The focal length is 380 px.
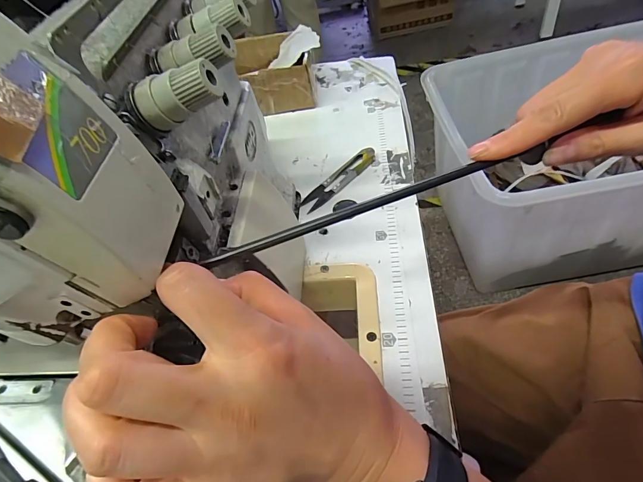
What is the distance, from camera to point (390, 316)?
0.289 metres

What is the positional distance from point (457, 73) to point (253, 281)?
3.401ft

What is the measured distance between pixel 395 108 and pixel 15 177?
0.423 m

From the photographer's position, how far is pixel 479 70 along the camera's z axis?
101.5 cm

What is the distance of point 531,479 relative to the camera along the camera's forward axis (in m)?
0.333

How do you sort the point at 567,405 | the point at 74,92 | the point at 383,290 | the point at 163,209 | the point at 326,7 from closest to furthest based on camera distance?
the point at 74,92
the point at 163,209
the point at 383,290
the point at 567,405
the point at 326,7

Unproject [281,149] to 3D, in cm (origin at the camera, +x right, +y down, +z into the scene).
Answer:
(-4.5, -10.5, 43.4)

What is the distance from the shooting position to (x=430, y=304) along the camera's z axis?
0.288m

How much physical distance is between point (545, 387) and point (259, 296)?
1.102 feet

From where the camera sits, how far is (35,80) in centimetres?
11.1

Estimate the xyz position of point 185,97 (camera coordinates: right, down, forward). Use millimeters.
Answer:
(-58, -61, 162)

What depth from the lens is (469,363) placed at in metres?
0.389

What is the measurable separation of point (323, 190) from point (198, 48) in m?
0.215

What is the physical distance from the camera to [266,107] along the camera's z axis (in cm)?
47.5

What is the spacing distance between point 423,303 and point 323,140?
0.755 ft

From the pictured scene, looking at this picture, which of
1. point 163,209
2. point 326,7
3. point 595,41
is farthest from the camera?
point 326,7

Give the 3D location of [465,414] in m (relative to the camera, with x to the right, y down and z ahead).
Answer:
(0.152, 0.183, 0.391)

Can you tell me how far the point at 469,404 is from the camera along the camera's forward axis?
38.8 centimetres

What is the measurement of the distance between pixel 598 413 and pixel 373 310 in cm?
23.5

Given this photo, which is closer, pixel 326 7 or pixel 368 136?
pixel 368 136

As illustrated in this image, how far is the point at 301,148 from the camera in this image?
1.422 ft

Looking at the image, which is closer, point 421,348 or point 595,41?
point 421,348

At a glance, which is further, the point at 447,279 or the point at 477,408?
the point at 447,279
